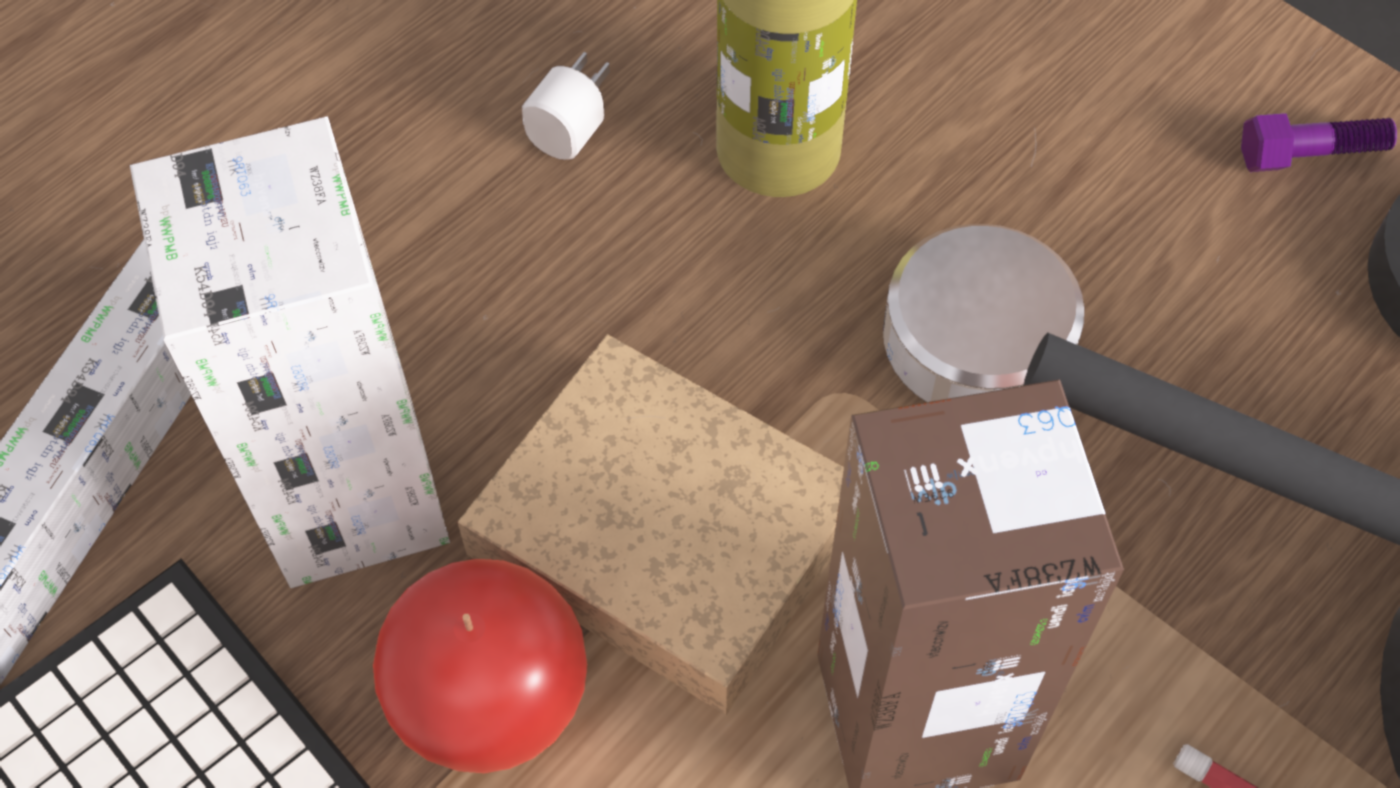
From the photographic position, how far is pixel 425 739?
65.5 cm

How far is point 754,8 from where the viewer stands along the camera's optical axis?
73.3cm

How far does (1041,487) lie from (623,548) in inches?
8.84

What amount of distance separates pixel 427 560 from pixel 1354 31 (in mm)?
1699

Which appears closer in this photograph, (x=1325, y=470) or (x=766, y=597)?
(x=1325, y=470)

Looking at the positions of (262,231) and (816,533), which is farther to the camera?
(816,533)

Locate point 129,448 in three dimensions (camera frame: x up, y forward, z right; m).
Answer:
(-0.023, 0.752, -0.242)

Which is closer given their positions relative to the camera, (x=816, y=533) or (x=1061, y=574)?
(x=1061, y=574)

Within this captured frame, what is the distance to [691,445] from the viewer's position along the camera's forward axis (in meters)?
0.736

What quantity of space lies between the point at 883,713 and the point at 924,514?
9.6 cm

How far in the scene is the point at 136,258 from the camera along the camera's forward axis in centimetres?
77.0

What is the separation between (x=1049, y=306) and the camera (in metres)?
0.768

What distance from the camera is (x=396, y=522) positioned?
2.366 feet

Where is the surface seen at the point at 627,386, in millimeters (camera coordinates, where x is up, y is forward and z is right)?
(3, 751, -31)

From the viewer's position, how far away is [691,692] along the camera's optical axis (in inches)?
28.14

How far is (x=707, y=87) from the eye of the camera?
2.867 ft

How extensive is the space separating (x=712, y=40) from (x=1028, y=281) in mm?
220

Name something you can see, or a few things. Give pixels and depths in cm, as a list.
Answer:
- bolt (1310, 139): 83.2 cm
